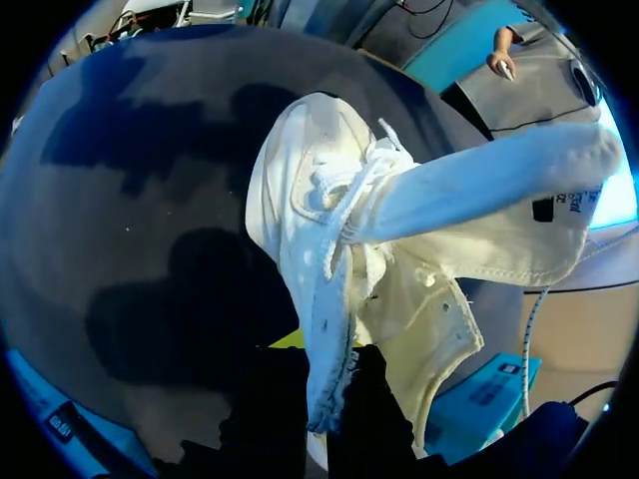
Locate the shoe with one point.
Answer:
[339,200]

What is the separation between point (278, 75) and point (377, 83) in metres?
0.181

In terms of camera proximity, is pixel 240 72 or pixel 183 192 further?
pixel 240 72

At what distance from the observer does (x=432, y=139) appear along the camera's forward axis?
30.8 cm

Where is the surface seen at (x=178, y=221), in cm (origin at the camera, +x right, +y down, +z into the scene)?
(-12.7, -2.1, 16.1)

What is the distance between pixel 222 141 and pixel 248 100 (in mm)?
67

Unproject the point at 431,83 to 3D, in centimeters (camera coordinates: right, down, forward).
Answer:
(134.8, -190.6, 167.3)

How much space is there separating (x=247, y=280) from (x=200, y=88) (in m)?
0.239

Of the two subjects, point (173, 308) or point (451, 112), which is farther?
point (451, 112)

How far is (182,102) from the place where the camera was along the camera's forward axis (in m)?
0.168

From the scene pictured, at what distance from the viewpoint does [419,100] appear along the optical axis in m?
0.320

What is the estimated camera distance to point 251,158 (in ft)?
0.630

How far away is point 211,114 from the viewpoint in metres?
0.180

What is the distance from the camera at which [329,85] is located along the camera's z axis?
0.792 ft

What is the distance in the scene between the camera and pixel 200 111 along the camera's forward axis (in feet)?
0.576

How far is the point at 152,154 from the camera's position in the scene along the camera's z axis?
0.504 ft

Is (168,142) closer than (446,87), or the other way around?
(168,142)

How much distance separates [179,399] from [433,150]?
499 millimetres
